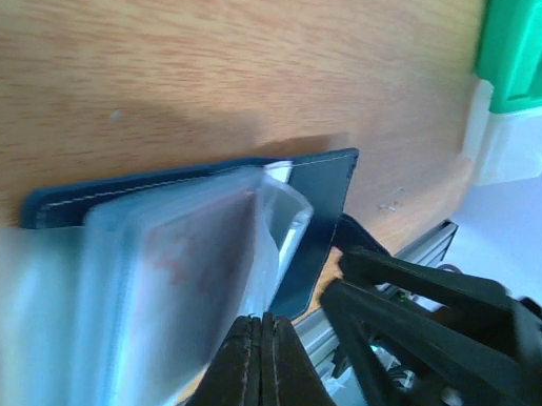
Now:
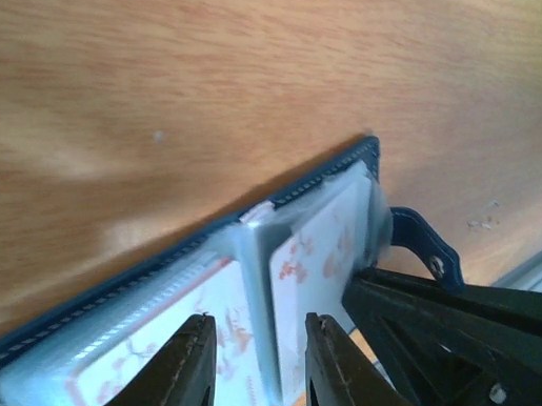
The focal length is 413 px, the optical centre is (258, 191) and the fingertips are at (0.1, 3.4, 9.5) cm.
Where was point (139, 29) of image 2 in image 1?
[104, 3]
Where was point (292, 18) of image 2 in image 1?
[252, 6]
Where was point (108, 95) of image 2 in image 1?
[67, 70]
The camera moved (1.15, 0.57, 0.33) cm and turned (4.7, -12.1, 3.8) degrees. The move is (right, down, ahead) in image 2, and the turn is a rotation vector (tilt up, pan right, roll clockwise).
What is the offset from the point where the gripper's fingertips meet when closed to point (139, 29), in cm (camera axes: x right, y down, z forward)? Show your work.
In image 1: (104, 3)
Lens distortion: small
Without the rotation = (104, 3) rotated by (-4.7, 12.1, -3.8) degrees = (191, 58)
Disparity in x = 191 - 139 = 52 px
Pixels from centre = 191 - 258 = -67 px
Depth = (focal length * move right - pixels from centre * move ahead) / disparity = (413 * 1.15 - (-67) * 0.33) / 52 = (474.95 - (-22.11)) / 52 = 497.06 / 52 = 9.6 cm
Right of the camera = (x - centre x) * depth / focal length = (139 - 258) * 9.6 / 413 = -2.8 cm
Down from the camera = (y - centre y) * depth / focal length = (29 - 191) * 9.6 / 413 = -3.8 cm
From the fingertips = (right, down, depth) - fingertips = (-2.8, -3.8, 9.6) - (0.1, 3.4, 9.5) = (-2.9, -7.2, 0.1) cm
Would closing now pinch that exact spot? no
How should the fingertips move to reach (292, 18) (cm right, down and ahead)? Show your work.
In image 1: (252, 6)
Lens distortion: small
Without the rotation = (252, 6) rotated by (-4.7, 12.1, -3.8) degrees = (328, 41)
Disparity in x = 328 - 292 = 36 px
Pixels from centre = 328 - 258 = 70 px
Depth = (focal length * move right - pixels from centre * move ahead) / disparity = (413 * 1.15 - 70 * 0.33) / 36 = (474.95 - 23.1) / 36 = 451.85 / 36 = 12.6 cm
Right of the camera = (x - centre x) * depth / focal length = (292 - 258) * 12.6 / 413 = 1.0 cm
Down from the camera = (y - centre y) * depth / focal length = (18 - 191) * 12.6 / 413 = -5.3 cm
From the fingertips = (right, down, depth) - fingertips = (1.0, -5.3, 12.6) - (0.1, 3.4, 9.5) = (0.9, -8.7, 3.1) cm
Would closing now pinch that exact spot? no
